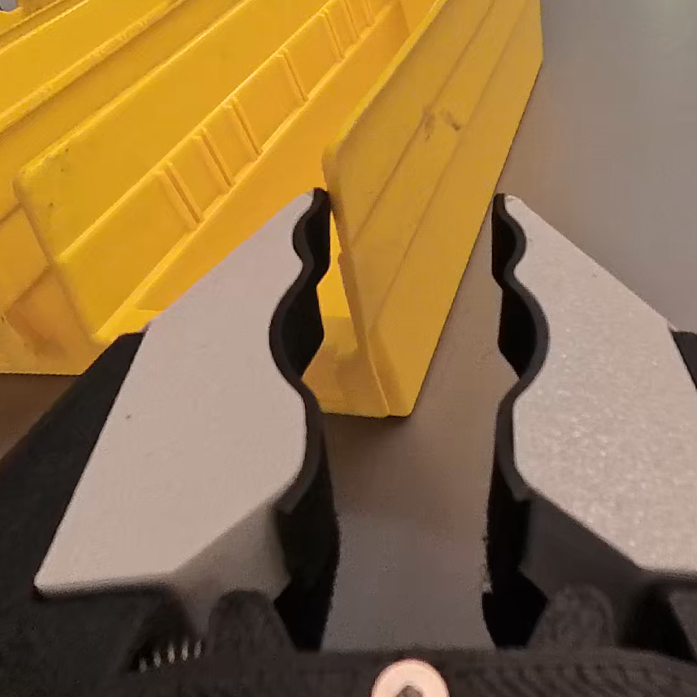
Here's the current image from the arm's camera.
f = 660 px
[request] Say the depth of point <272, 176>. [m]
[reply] 0.278 m
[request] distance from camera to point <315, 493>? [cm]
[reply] 7.9 cm
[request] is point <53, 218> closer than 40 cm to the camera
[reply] Yep
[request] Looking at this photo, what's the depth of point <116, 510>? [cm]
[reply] 7.6 cm
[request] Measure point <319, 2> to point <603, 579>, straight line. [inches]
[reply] 12.4 in
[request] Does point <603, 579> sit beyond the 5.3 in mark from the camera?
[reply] Nope
